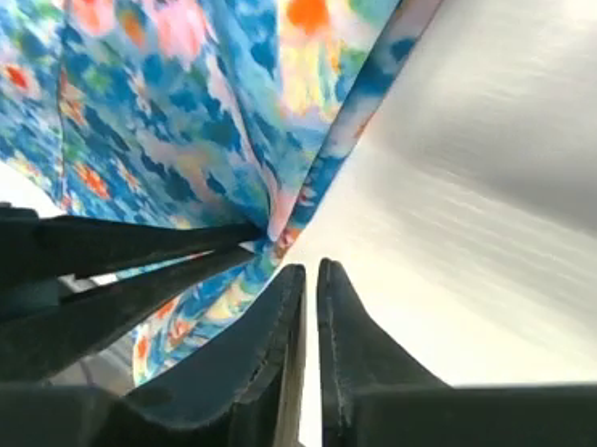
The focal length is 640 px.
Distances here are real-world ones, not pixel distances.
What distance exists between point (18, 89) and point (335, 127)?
0.659 feet

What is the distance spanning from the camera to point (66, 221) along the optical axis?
0.193 m

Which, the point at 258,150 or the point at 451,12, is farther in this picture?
the point at 258,150

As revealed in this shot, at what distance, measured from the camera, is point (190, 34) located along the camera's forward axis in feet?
0.623

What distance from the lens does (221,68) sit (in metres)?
0.186

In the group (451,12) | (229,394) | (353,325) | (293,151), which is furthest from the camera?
(293,151)

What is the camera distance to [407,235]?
180 millimetres

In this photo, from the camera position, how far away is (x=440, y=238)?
17.1cm

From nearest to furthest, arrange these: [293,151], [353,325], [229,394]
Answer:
1. [229,394]
2. [353,325]
3. [293,151]

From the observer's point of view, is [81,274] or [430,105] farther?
[81,274]

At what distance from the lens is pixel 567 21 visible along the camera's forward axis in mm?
110

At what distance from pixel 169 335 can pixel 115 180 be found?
7.7 cm

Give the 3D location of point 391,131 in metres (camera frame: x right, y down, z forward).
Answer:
(0.024, -0.024, 0.160)

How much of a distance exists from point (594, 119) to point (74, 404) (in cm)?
11.1

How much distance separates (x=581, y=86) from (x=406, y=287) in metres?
0.095

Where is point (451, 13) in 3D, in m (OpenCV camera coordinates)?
(0.031, -0.043, 0.126)

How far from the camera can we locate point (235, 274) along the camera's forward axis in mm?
254

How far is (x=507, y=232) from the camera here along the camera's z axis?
0.498 feet

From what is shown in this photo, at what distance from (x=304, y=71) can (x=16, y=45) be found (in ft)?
0.578

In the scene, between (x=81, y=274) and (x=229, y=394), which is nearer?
(x=229, y=394)

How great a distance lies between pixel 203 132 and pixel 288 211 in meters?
0.044

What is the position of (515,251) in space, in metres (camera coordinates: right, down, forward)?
(0.053, 0.007, 0.154)

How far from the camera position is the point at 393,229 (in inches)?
7.24
